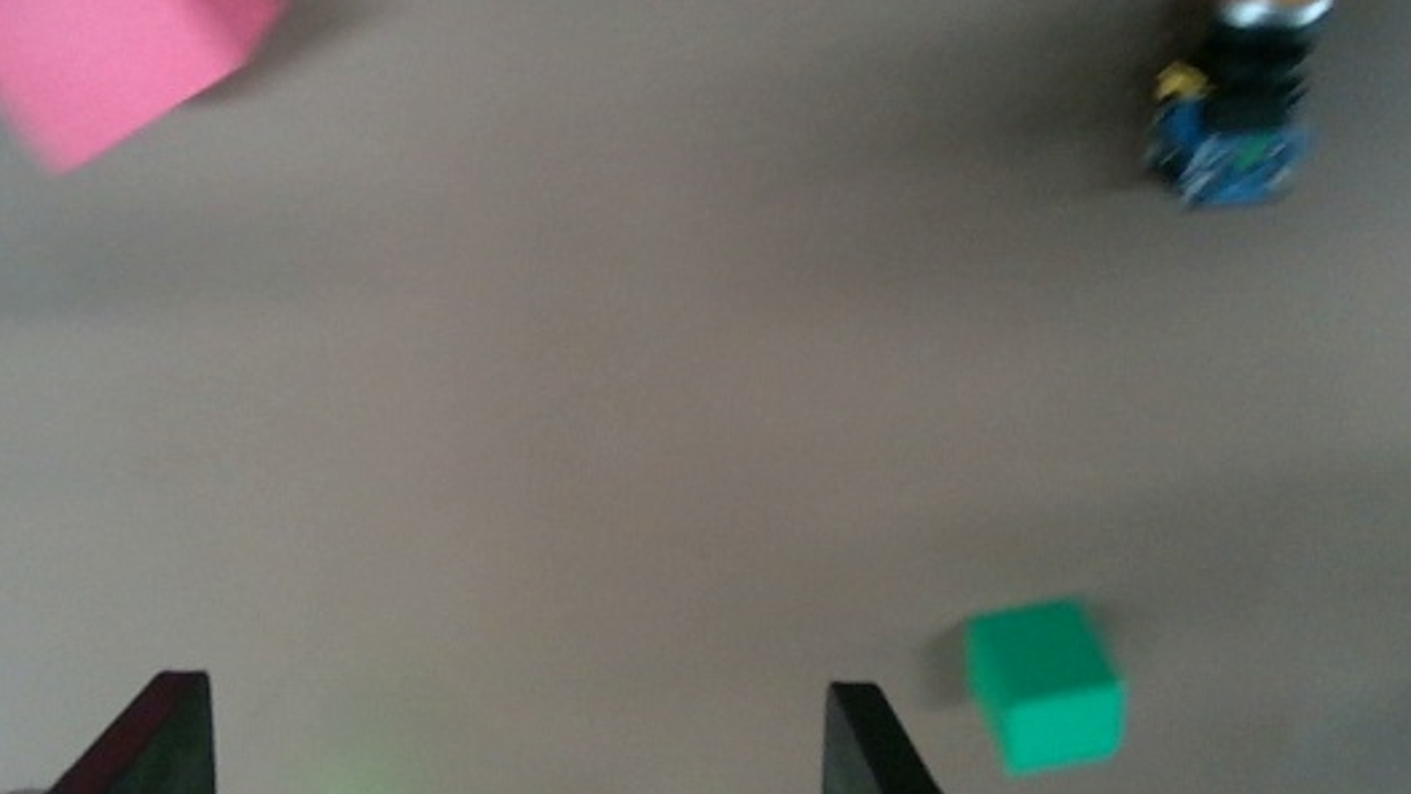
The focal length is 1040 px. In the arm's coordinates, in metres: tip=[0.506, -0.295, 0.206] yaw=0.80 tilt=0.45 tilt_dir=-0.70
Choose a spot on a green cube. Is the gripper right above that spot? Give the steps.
Green cube: at (1044, 682)
Where the gripper would land: (527, 200)
Error right in the picture ~ 0.211 m
Error up in the picture ~ -0.217 m
Picture right, in the arm's axes = (cos(yaw), sin(yaw)) = (cos(0.80), sin(0.80)) = (0.697, 0.717)
Picture up, in the arm's axes = (-sin(yaw), cos(yaw)) = (-0.717, 0.697)
Move = error right * picture right + error up * picture up = 0.211 * (0.697, 0.717) + (-0.217) * (-0.717, 0.697) = (0.303, 0.000) m
New position = tip + move = (0.506, -0.295) + (0.303, 0.000) = (0.809, -0.295) m
Length of the move = sqrt(0.303**2 + 0.000**2) = 0.303 m
Lined up (within 0.02 m)? 0.303 >= 0.02, so no
